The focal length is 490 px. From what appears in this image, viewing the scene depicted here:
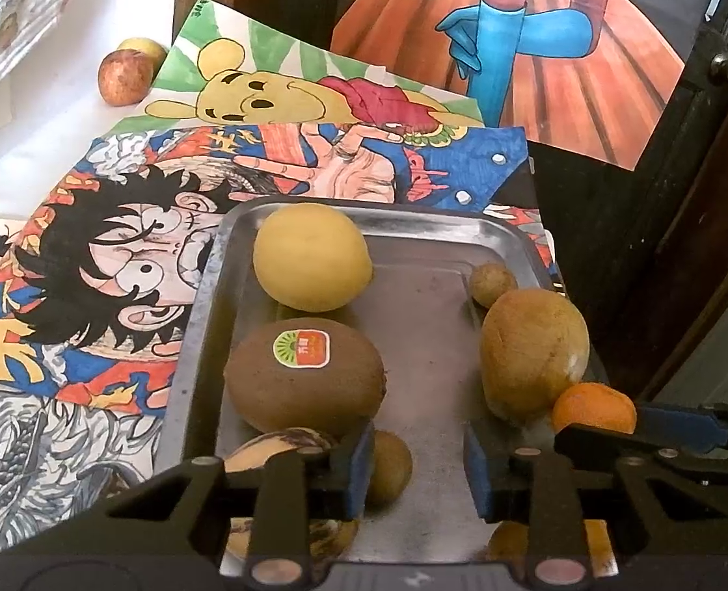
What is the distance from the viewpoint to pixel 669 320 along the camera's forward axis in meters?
0.817

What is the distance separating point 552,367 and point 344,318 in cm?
11.3

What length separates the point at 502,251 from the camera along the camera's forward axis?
0.320 metres

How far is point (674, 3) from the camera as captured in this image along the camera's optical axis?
0.576m

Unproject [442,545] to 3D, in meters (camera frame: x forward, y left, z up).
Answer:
(0.171, -0.029, -0.099)

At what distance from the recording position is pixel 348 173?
0.354 metres

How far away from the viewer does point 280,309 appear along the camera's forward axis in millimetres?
256

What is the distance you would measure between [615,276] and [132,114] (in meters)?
0.964

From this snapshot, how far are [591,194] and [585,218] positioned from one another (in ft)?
0.186

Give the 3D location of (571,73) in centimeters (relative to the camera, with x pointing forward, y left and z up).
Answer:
(69.6, -33.8, 37.9)

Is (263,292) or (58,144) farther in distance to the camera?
(58,144)

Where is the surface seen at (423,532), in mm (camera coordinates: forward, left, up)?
(175, -22, -94)

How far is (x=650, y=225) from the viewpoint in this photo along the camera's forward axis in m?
0.863

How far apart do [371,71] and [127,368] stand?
47.8cm

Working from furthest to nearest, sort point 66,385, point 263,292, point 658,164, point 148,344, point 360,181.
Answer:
1. point 658,164
2. point 360,181
3. point 263,292
4. point 148,344
5. point 66,385

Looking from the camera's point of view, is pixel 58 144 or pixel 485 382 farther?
pixel 58 144

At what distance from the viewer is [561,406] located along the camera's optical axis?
7.38 inches

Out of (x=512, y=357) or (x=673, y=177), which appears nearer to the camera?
(x=512, y=357)

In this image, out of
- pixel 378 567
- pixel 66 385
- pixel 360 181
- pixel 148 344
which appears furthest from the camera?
pixel 360 181

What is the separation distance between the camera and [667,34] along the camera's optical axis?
24.24 inches

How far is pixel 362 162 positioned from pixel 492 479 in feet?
0.980

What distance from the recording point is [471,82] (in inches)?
28.77

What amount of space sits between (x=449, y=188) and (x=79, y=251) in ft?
0.867
